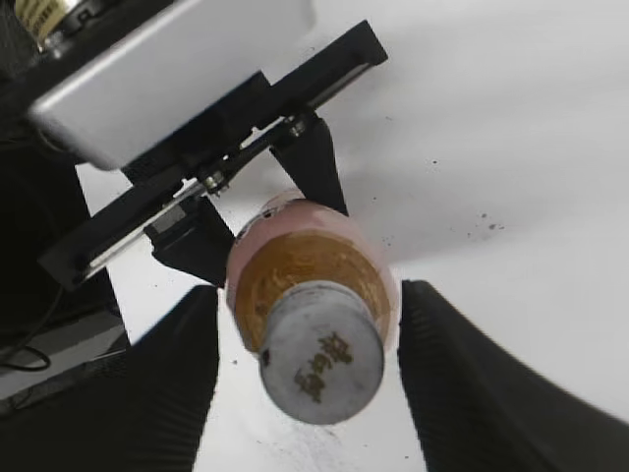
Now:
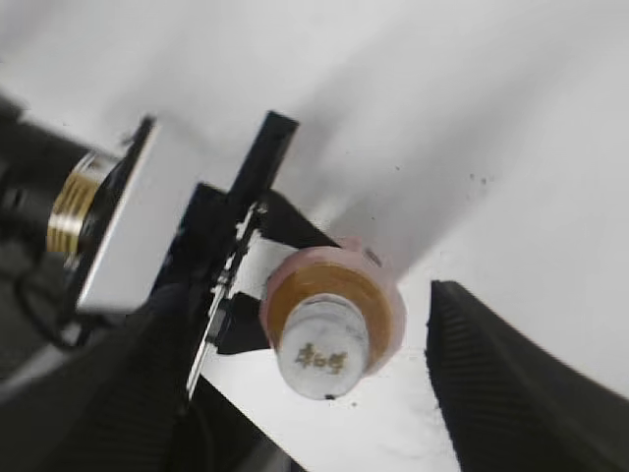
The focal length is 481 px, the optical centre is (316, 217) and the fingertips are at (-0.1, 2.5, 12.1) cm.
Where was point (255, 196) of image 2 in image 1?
[294, 109]
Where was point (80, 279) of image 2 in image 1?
[52, 77]
